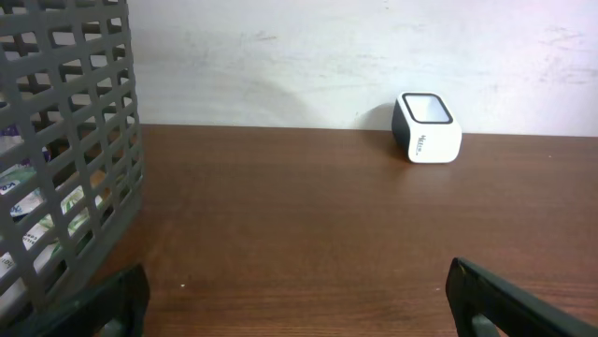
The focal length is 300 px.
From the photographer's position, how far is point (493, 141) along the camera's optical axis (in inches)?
23.94

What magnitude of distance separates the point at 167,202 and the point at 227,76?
0.284 m

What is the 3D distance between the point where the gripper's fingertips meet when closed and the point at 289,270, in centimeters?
22.8

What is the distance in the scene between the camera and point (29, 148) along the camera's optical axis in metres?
0.190

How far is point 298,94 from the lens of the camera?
0.594 metres

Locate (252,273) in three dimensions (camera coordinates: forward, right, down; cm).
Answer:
(30.5, -4.8, 10.5)

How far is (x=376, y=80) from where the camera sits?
1.913ft

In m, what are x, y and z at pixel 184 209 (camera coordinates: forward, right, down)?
(0.388, -0.148, 0.051)

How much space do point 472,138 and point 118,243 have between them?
0.639m

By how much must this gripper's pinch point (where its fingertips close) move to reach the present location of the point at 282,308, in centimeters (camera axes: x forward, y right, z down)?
(17.8, -1.5, 9.2)

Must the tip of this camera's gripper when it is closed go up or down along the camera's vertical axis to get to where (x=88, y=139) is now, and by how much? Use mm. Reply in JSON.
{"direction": "up", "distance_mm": 59}

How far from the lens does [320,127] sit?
631 millimetres

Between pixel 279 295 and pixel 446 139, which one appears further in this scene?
pixel 446 139

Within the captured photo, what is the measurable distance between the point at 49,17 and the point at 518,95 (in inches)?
28.80

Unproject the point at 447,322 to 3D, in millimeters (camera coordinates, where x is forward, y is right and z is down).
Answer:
(268, 131, 136)

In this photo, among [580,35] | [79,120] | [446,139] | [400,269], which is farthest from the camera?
[580,35]

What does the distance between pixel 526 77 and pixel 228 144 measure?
591 mm

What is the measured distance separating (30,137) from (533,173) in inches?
25.34

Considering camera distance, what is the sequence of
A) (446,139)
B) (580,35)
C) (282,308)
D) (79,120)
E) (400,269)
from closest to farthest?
(79,120) → (282,308) → (400,269) → (446,139) → (580,35)

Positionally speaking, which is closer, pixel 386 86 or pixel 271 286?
pixel 271 286

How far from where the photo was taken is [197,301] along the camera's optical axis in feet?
0.903

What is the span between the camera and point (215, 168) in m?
0.476

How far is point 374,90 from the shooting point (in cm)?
59.4

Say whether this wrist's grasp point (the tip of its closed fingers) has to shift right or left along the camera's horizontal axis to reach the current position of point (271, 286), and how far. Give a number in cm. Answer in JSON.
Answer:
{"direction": "left", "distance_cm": 2.7}

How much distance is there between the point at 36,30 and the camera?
18.5 centimetres

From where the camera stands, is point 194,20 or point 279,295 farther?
point 194,20

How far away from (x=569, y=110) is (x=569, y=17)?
0.192 meters
